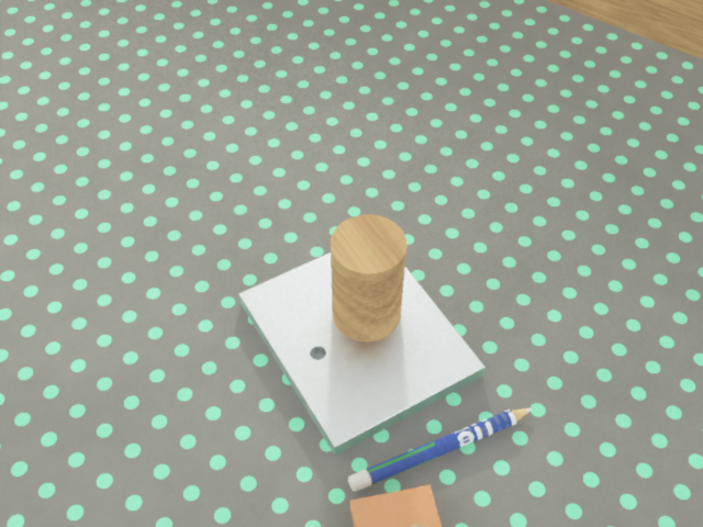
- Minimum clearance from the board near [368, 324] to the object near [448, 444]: 15mm
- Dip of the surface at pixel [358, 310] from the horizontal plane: 90°
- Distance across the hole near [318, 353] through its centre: 9mm
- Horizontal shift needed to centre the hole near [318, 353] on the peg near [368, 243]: 38mm
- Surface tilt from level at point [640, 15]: 90°
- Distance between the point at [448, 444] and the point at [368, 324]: 76mm
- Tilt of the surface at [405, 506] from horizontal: 0°
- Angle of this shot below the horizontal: 52°
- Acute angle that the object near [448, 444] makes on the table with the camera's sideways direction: 24°
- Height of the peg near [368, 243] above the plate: 62mm
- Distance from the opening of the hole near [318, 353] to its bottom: 7mm
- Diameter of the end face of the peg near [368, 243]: 39mm
